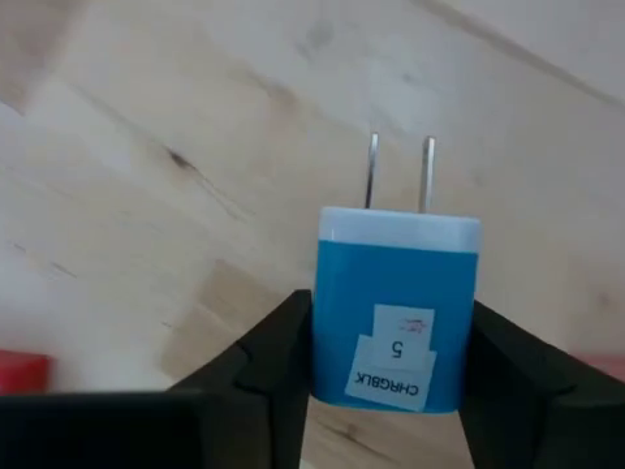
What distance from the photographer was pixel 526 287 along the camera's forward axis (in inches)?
4.56

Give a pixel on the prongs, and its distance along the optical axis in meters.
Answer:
(427, 176), 0.119 meters

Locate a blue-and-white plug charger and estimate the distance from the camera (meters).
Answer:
[397,313], 0.079 meters

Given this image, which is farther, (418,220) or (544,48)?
(544,48)

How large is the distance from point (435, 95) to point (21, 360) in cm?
14.1

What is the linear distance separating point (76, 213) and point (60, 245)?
0.036ft

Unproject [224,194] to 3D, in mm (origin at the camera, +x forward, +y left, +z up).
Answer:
(126, 26, 12)

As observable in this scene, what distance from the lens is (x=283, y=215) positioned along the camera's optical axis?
0.124m

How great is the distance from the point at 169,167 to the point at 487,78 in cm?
9.6

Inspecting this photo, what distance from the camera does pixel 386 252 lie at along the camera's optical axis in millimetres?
78

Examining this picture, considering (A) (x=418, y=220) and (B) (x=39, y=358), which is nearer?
(A) (x=418, y=220)

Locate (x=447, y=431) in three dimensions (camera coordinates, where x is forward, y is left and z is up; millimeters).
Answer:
(118, -39, -56)

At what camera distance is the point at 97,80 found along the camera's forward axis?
0.428 feet

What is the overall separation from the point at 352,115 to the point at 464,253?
2.40 inches

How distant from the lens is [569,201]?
114mm

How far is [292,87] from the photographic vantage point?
0.124m

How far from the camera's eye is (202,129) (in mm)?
127

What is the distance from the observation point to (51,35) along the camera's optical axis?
132 mm

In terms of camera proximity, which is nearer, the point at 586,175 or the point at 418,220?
the point at 418,220
